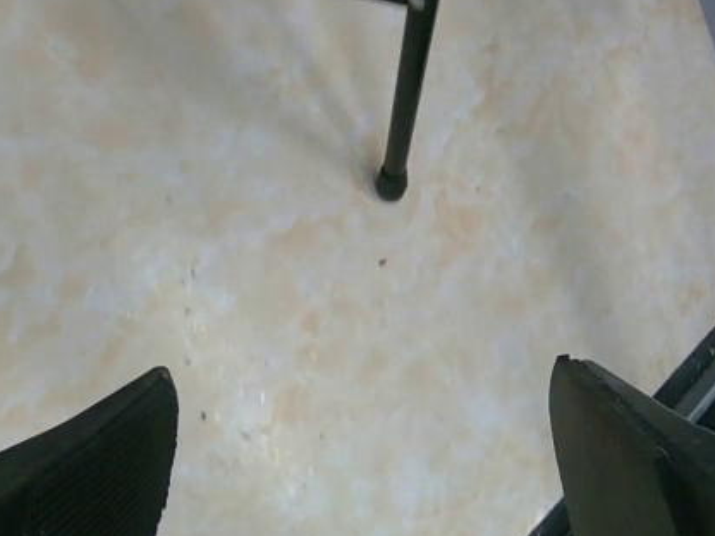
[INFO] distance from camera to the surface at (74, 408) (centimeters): 34.2
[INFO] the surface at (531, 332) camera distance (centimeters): 51.9
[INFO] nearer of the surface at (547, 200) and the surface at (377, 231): surface at (377, 231)
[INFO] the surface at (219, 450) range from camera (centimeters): 38.0
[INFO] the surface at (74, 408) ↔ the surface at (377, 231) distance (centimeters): 19.8
